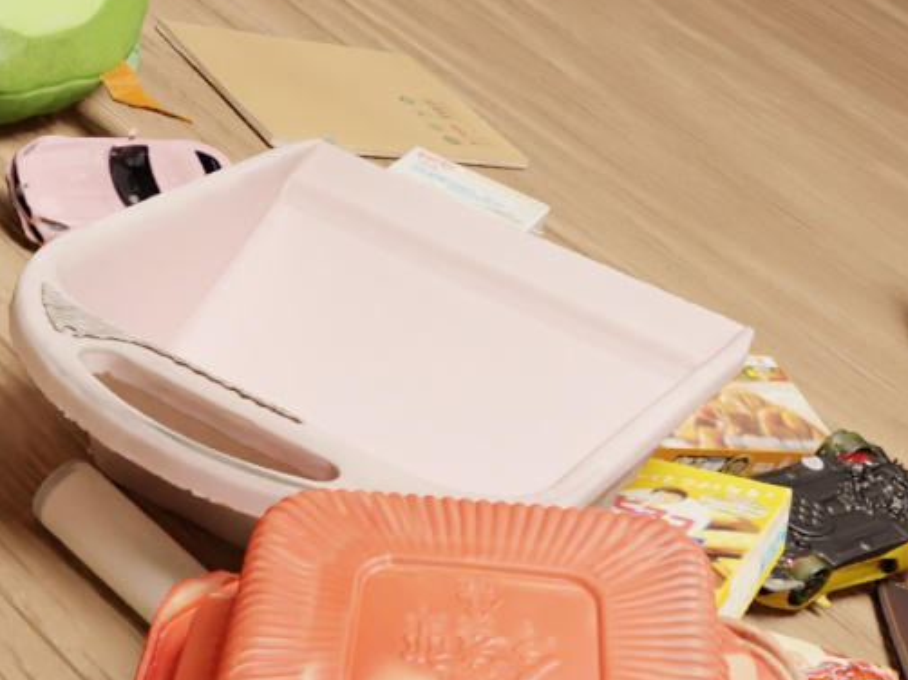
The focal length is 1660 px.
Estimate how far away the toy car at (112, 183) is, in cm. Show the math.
Edge pixels: (24, 234), (219, 152)
Real size ≈ 9.8 cm
Apparent size = sqrt((219 - 24)^2 + (234 - 152)^2) = 212 px
Distance = focal length * real size / apparent size = 1660 * 9.8 / 212 = 76.7 cm
